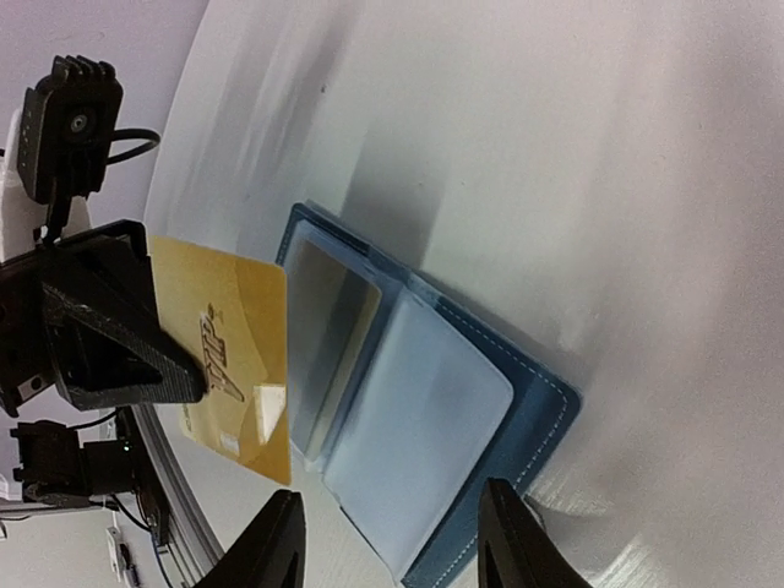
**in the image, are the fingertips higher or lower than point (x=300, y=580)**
The fingertips are higher in the image.

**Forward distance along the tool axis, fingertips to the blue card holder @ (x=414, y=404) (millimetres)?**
Estimated 46mm.

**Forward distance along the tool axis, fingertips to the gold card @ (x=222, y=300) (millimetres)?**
Estimated 50mm.

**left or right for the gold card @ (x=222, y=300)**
For the gold card @ (x=222, y=300), it's left.

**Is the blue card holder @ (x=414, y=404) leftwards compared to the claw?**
No.

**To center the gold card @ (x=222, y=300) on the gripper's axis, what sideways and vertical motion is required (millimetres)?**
The gripper should go 48mm to the left and 32mm up.

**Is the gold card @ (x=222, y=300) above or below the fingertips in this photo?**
In the photo, the gold card @ (x=222, y=300) is above the fingertips.

